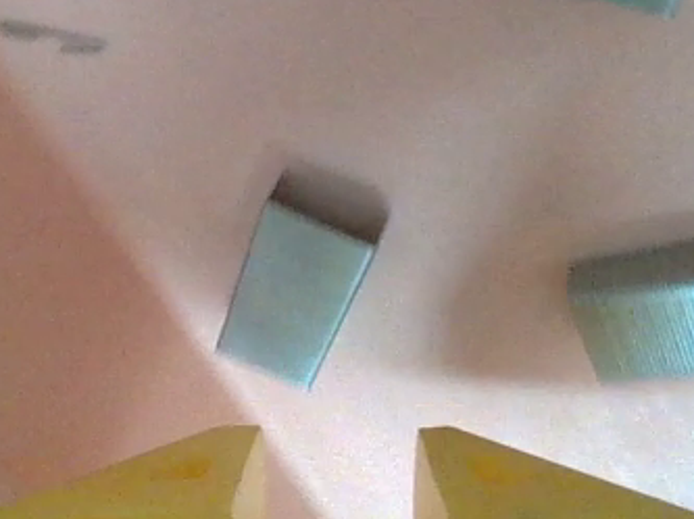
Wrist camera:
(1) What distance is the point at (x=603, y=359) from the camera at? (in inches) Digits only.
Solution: 3.4
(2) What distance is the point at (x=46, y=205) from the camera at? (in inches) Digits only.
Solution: 3.6
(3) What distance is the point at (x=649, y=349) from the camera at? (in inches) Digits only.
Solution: 3.3
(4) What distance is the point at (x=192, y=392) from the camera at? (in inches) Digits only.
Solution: 4.3
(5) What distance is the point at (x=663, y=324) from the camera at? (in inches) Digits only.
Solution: 3.2
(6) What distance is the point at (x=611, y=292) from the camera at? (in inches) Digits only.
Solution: 3.2
